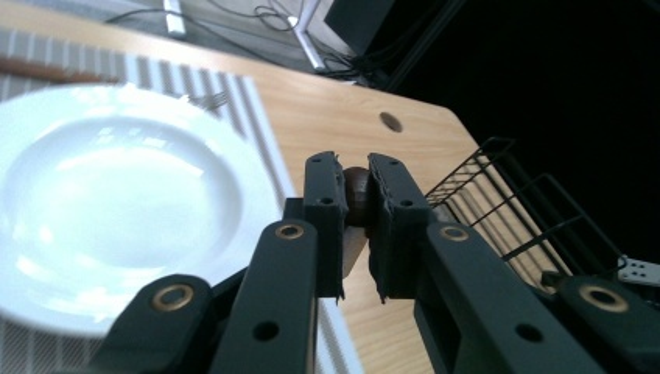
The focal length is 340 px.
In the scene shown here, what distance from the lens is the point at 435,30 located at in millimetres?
1525

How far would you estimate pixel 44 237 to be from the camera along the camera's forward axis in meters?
0.22

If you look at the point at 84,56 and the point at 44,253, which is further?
the point at 84,56

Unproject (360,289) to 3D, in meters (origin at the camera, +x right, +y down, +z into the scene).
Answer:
(0.030, 0.100, 0.331)

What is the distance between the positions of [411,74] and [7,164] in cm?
167.1

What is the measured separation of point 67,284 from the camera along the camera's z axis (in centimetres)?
19.4

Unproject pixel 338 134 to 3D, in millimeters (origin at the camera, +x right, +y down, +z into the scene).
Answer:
(12, -74, 480)

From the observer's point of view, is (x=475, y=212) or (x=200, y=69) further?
(x=475, y=212)

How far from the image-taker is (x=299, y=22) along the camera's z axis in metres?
2.08

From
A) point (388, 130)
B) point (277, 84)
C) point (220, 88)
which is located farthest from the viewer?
point (388, 130)

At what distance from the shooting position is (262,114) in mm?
420

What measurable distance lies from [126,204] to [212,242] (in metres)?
0.07

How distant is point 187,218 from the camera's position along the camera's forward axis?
279mm

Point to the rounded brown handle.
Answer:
(357, 194)

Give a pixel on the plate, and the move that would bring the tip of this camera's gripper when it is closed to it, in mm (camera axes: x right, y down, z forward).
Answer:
(117, 211), offset (-166, 23, 147)

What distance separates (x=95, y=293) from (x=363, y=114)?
443 millimetres

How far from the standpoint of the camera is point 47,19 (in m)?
0.34

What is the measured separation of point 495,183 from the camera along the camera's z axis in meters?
0.45

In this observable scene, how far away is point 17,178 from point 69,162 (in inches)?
1.43
